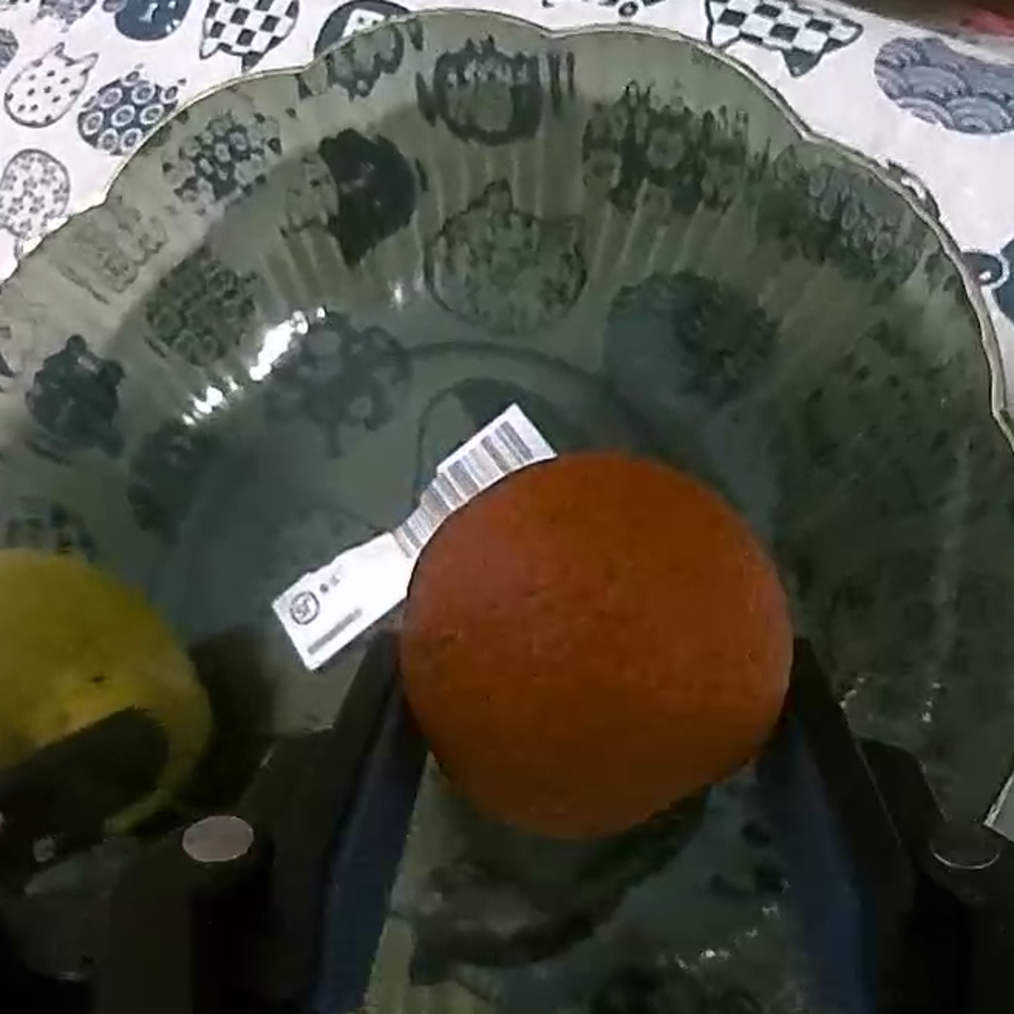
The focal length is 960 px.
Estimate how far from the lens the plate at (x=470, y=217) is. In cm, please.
Roughly 23 centimetres from the viewpoint.
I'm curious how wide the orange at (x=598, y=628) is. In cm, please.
I'd estimate 4 centimetres.
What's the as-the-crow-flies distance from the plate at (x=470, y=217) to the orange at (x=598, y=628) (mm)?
Roughly 160 millimetres in a straight line.
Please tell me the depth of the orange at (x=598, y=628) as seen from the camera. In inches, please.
The orange at (x=598, y=628) sits about 4 inches away.
